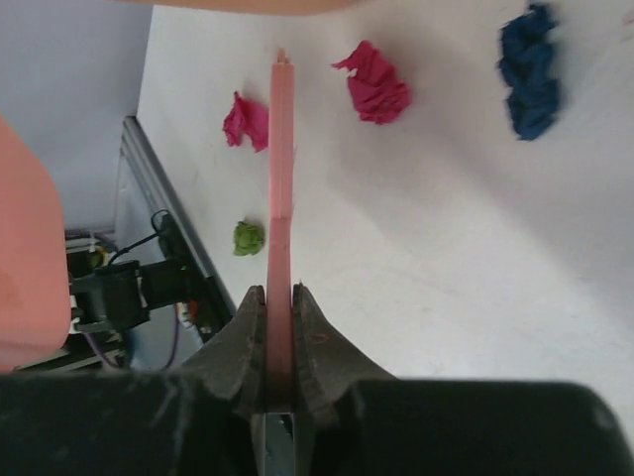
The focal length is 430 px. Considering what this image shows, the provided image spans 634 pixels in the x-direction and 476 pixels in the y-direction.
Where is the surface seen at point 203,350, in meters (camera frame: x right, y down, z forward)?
(-0.024, 0.023, 0.086)

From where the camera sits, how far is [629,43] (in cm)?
18.7

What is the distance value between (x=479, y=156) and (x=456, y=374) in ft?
0.457

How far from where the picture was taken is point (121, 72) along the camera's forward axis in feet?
2.082

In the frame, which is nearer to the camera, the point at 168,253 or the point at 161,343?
the point at 168,253

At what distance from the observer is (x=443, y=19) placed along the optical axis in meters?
0.246

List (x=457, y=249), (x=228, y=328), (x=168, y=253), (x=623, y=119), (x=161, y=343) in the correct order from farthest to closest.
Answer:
1. (x=161, y=343)
2. (x=168, y=253)
3. (x=457, y=249)
4. (x=623, y=119)
5. (x=228, y=328)

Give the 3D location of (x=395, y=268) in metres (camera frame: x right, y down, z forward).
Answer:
(0.054, 0.021, 0.305)

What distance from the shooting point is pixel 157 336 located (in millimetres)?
782

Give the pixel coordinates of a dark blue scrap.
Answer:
(530,83)

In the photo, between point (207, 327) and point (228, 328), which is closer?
point (228, 328)

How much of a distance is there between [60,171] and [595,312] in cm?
78.8

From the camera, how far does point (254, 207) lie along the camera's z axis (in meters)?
0.435

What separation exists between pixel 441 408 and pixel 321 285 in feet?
1.120

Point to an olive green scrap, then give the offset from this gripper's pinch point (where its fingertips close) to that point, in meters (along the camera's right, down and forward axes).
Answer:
(248, 239), offset (-0.056, -0.017, 0.273)

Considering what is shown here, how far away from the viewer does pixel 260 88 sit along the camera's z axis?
1.282 ft

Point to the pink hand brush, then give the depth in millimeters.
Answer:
(279, 189), 130 millimeters

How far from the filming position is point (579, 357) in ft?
0.737

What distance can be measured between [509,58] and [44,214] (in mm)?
278

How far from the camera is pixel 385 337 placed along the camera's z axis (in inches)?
12.81
